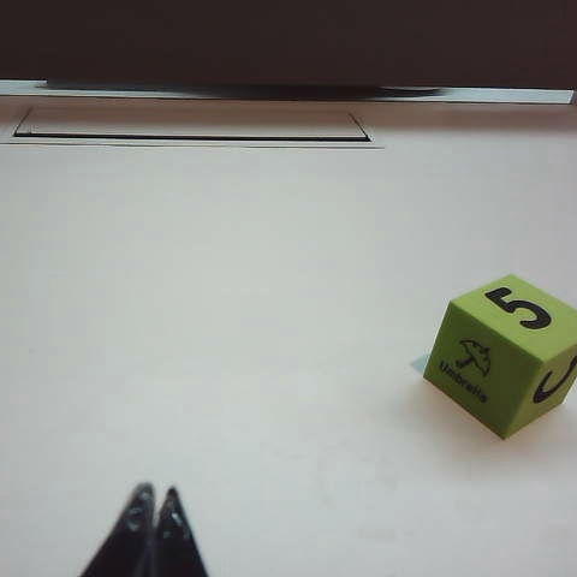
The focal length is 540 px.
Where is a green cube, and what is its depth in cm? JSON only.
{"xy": [507, 357], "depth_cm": 25.2}
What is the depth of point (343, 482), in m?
0.246
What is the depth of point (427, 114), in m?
0.669
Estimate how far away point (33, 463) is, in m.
0.251
